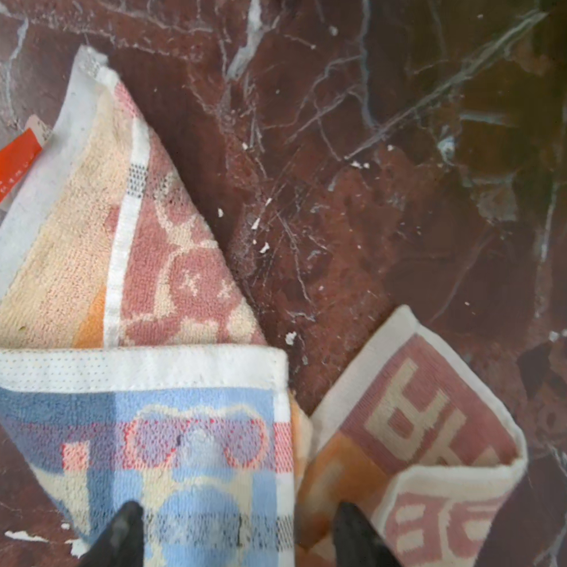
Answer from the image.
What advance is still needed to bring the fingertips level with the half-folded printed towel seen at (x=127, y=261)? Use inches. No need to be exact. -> About 3 inches.
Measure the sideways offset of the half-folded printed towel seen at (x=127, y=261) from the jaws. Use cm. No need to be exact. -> That's 4 centimetres left.
